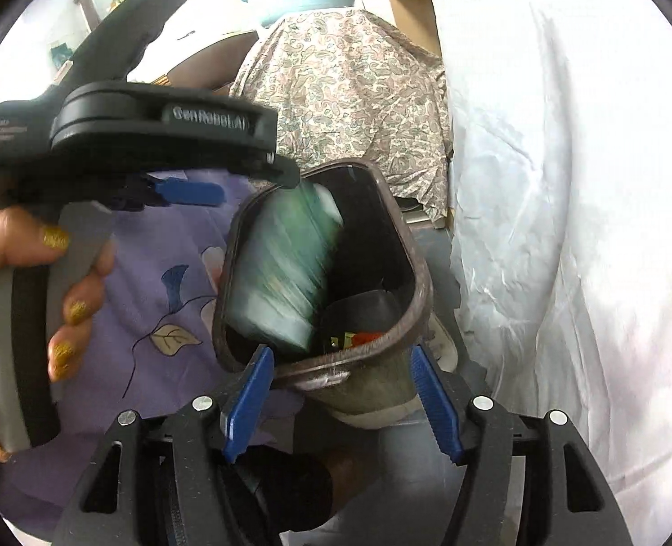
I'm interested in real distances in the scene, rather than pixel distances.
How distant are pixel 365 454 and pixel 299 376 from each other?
0.528 meters

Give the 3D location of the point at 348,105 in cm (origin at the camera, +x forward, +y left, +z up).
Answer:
(57.7, -2.8, 40.3)

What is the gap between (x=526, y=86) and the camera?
0.186 metres

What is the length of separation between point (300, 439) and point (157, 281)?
0.626 metres

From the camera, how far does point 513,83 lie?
0.659 ft

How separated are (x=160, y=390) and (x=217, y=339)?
8.3 centimetres

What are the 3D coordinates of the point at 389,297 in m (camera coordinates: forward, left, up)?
(0.571, -0.111, -0.050)

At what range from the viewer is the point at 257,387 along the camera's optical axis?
0.094 meters

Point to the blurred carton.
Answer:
(283,275)

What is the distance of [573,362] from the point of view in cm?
13.8

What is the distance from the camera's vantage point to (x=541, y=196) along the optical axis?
230mm

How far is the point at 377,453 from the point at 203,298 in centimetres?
56.8

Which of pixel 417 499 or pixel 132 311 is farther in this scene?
pixel 417 499

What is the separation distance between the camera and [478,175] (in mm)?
345

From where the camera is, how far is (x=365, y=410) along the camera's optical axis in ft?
1.356

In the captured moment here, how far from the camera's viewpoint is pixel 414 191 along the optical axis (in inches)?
30.90

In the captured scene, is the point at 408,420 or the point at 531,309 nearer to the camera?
the point at 531,309

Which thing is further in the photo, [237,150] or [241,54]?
[241,54]
